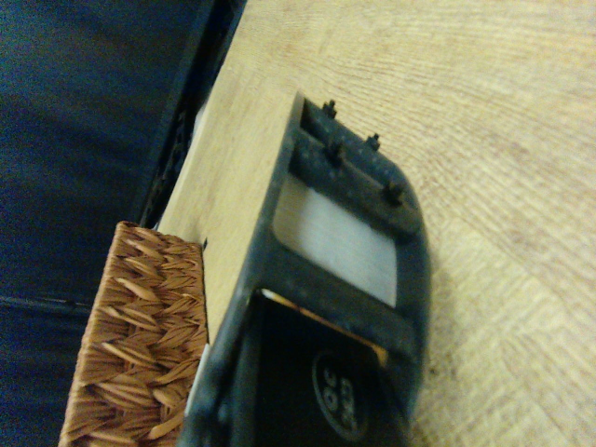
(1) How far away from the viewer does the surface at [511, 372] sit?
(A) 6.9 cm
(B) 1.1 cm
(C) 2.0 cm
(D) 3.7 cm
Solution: (A)
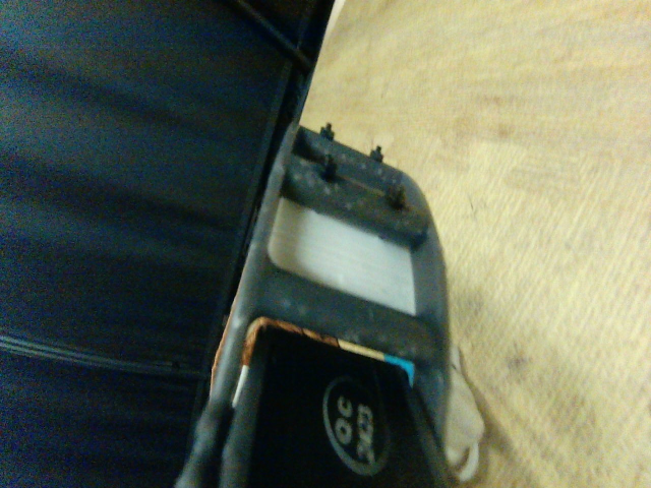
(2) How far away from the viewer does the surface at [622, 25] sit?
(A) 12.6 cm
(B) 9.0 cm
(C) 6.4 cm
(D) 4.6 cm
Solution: (A)
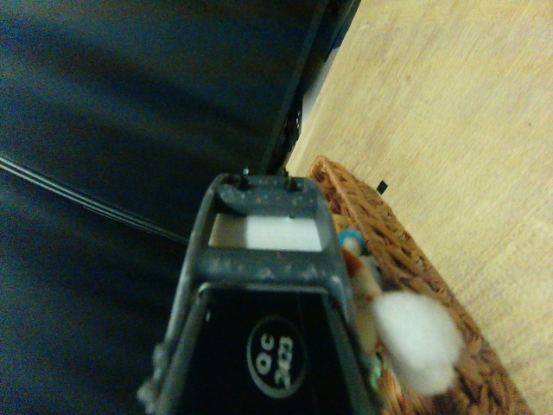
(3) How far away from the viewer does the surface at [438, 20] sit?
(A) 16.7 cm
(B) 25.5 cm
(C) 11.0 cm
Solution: (B)
